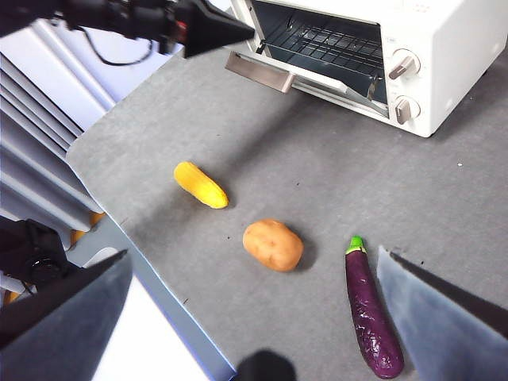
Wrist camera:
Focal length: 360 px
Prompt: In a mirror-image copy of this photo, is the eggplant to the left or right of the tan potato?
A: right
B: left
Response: B

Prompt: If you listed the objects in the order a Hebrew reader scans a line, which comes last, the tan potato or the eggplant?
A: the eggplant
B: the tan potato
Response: B

